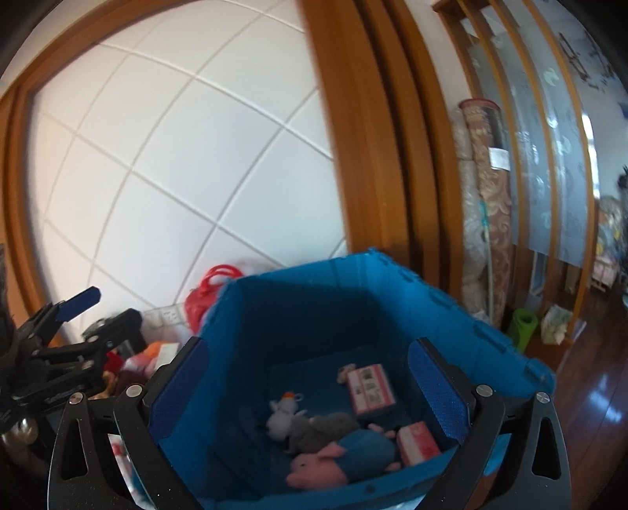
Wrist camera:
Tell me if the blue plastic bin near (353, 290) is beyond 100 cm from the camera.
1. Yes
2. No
2
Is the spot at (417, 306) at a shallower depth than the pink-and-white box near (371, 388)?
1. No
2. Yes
2
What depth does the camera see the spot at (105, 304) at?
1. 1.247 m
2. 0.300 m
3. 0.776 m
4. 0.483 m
3
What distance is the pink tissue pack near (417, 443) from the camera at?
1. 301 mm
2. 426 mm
1
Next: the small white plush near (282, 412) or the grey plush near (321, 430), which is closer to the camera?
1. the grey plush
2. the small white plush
1
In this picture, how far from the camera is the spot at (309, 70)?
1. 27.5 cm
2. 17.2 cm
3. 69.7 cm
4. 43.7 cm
3
